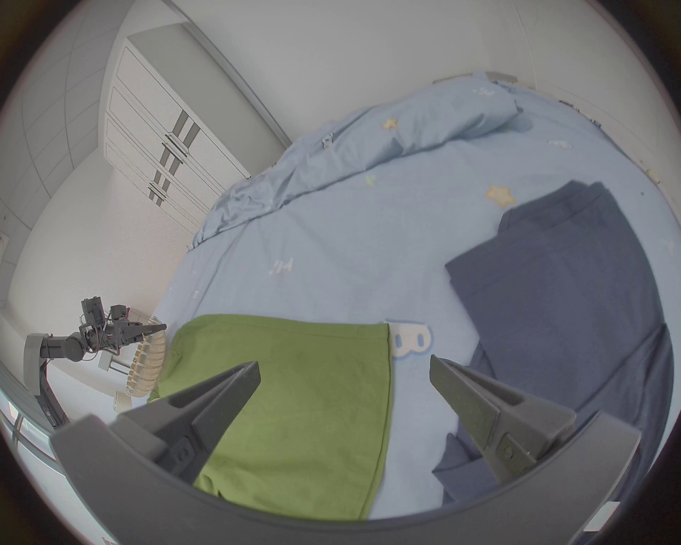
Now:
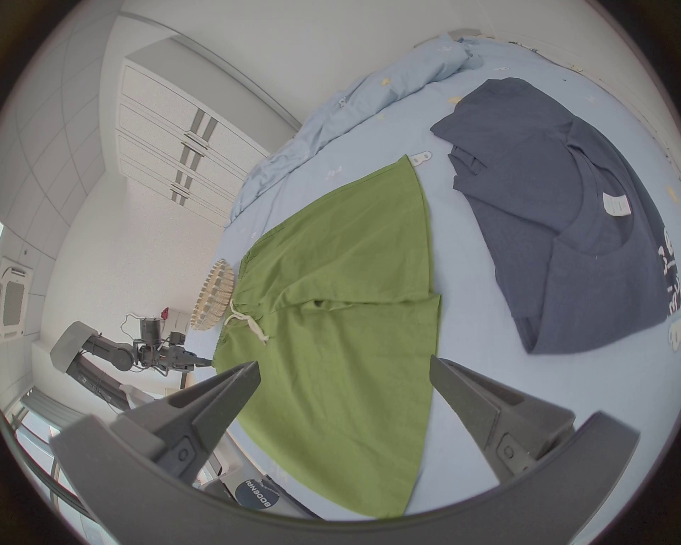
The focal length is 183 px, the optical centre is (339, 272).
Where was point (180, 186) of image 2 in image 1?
[157, 187]
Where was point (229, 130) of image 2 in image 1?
[210, 141]
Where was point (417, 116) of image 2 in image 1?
[428, 207]
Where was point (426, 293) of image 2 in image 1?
out of view
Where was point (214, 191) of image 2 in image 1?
[190, 199]
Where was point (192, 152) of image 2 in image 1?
[171, 156]
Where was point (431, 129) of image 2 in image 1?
[448, 265]
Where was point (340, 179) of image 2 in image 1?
[283, 289]
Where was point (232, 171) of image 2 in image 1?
[209, 185]
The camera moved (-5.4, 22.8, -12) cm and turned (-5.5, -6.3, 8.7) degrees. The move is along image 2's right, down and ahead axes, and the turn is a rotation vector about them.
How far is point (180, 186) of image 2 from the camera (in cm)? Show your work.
In image 1: (157, 187)
Lens distortion: too large to triangulate
Depth by eye ≈ 148.9 cm
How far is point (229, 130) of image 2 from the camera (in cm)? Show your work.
In image 1: (210, 141)
Lens distortion: too large to triangulate
Depth by eye ≈ 98.3 cm
